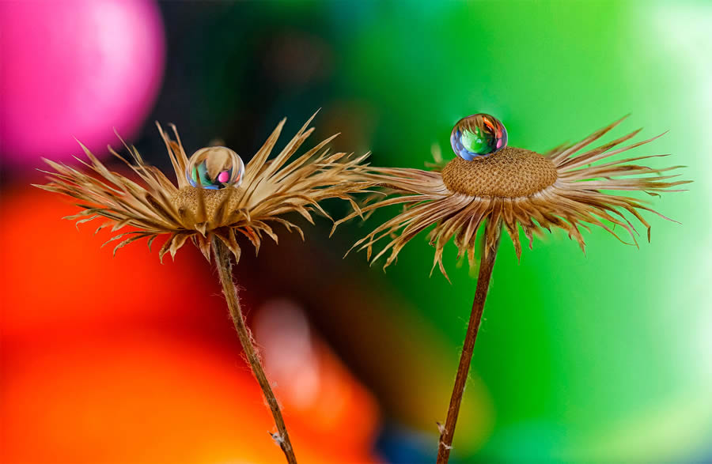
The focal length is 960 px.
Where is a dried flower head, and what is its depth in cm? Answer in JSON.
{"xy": [515, 195], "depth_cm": 6.6}
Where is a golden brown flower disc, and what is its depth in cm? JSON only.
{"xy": [500, 174], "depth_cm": 6.6}
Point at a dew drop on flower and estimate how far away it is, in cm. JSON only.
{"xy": [215, 168], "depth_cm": 6.7}
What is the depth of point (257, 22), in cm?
8.9
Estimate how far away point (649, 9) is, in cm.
8.7
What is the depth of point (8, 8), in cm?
8.6
